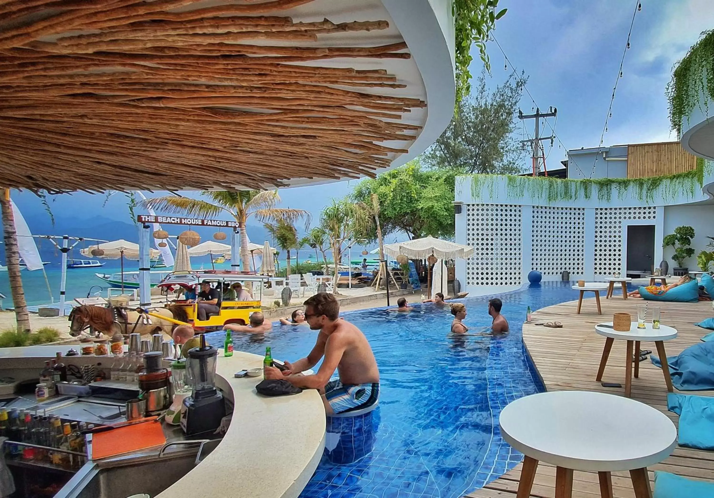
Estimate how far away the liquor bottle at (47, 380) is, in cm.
307.8
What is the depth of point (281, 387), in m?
2.500
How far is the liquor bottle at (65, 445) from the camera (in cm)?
233.8
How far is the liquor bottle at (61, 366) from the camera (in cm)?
322.1
